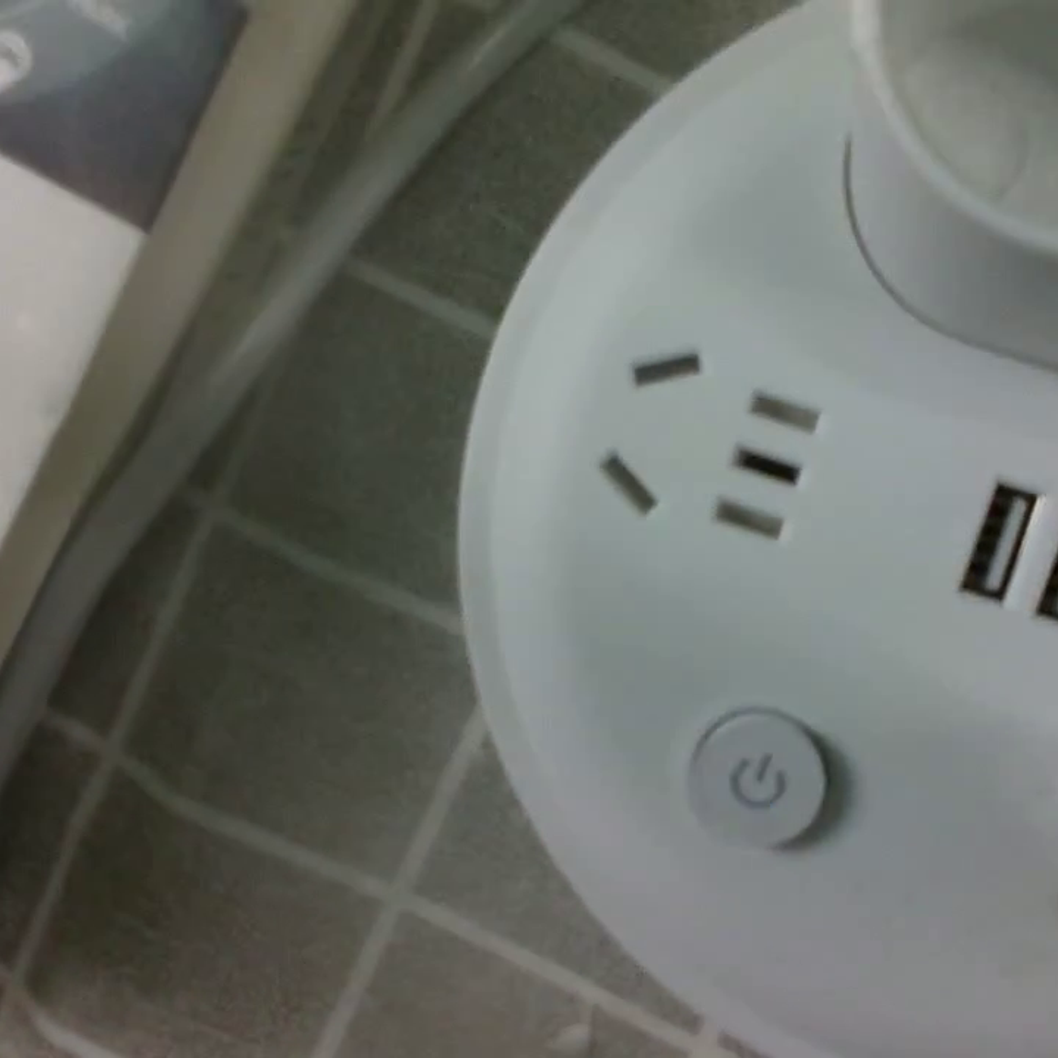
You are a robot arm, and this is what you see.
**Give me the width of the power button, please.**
approximately 15 mm

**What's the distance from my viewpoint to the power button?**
approximately 150 mm

